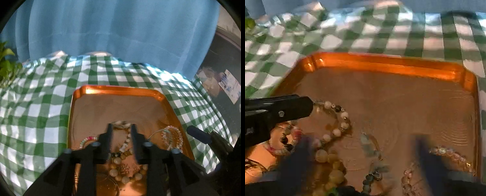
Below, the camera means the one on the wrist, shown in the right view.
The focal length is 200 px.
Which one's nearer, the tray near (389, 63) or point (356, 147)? point (356, 147)
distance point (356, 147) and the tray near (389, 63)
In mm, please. 128
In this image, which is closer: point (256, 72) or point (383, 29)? point (256, 72)
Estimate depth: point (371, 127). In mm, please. 210
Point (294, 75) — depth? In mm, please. 284
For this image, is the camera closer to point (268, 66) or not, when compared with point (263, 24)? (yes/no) yes
